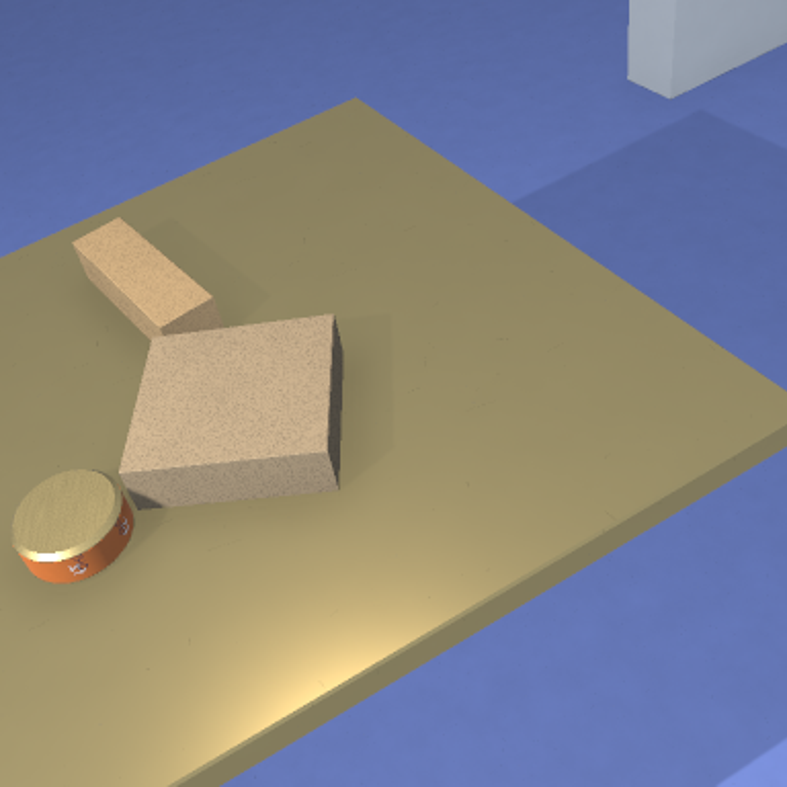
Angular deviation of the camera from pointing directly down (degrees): 46
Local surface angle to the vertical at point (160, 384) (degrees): 90
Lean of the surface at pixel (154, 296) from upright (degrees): 90
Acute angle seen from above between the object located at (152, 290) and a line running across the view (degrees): 52
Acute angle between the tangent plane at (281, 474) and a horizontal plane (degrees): 90
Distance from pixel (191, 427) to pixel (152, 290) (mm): 185
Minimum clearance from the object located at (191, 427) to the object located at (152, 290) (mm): 9
